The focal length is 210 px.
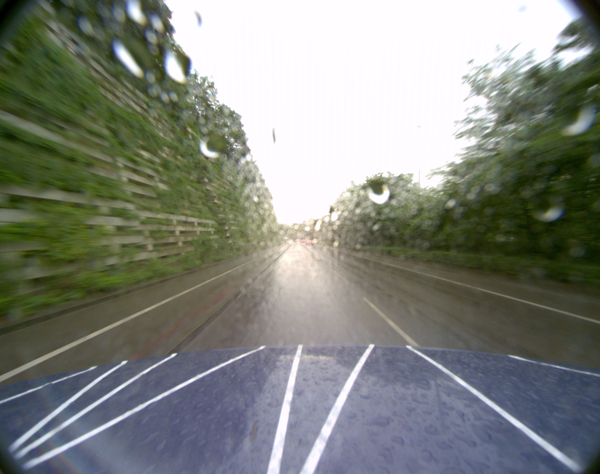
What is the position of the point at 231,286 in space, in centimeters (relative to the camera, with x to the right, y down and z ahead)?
(-231, 155, 697)

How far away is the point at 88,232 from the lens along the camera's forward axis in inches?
224

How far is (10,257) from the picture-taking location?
4224 mm

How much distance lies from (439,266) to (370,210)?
35.2ft

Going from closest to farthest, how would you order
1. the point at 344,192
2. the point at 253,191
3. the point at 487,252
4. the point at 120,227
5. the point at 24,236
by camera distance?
the point at 24,236 < the point at 120,227 < the point at 487,252 < the point at 344,192 < the point at 253,191

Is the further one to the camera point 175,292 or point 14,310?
point 175,292

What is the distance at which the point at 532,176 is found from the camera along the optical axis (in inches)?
193

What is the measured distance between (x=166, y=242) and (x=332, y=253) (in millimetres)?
15140

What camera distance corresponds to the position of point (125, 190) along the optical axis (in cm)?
868

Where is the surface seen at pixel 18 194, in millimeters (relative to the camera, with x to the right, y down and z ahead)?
(-6101, -975, 4548)

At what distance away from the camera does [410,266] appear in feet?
35.6

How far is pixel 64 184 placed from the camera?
5.35 meters

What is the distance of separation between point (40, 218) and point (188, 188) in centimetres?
1013

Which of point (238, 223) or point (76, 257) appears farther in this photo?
point (238, 223)

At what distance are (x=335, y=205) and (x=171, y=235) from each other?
1043 inches

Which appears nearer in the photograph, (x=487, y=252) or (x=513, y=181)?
(x=513, y=181)

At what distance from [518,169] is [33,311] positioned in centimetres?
1113

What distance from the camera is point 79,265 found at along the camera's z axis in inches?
196

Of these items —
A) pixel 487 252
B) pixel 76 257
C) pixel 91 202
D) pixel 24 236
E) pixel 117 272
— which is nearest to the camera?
pixel 24 236

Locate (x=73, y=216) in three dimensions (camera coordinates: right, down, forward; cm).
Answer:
(-589, -59, 547)

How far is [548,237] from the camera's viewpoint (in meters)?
7.21

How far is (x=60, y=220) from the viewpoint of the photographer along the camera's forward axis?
5.13 meters

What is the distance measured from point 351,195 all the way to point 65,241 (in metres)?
21.2
